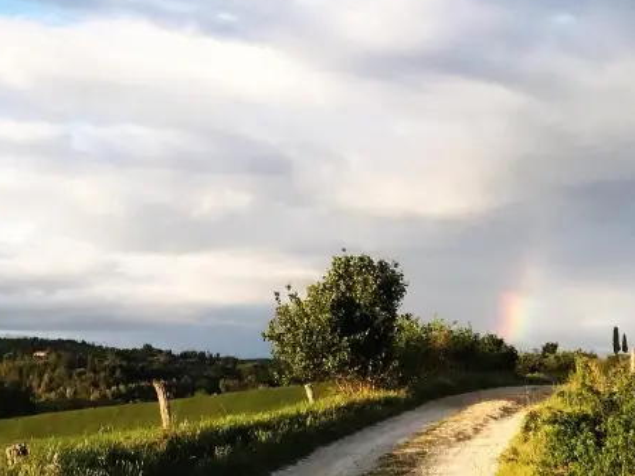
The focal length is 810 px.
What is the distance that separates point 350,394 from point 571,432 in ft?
78.3

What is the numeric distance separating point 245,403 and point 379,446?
33.6 metres

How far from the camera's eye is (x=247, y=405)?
5494 centimetres

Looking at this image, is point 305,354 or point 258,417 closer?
point 258,417

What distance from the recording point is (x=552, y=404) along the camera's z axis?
25.9 meters

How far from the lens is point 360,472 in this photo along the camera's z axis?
19593 mm

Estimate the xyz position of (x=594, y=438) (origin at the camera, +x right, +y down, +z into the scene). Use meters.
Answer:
(5.15, 3.75, 14.46)

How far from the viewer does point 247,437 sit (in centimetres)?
2249

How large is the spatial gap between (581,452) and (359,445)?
35.7 feet

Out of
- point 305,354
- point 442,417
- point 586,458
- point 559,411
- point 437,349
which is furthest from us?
point 437,349

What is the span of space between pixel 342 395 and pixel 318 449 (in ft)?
46.8

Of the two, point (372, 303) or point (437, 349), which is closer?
point (372, 303)

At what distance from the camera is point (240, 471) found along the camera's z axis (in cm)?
1896

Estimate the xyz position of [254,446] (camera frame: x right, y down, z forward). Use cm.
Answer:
(-161, 547, 2105)

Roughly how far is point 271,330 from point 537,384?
72.0 feet

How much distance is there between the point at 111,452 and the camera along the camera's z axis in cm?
1782

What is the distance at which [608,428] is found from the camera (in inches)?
550

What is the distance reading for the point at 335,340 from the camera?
132 ft

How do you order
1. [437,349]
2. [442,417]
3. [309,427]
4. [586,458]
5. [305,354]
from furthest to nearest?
1. [437,349]
2. [305,354]
3. [442,417]
4. [309,427]
5. [586,458]

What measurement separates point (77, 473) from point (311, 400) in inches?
951

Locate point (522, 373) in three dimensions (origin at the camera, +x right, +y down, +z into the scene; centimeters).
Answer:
(1693, 1127, 6502)

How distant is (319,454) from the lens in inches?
898
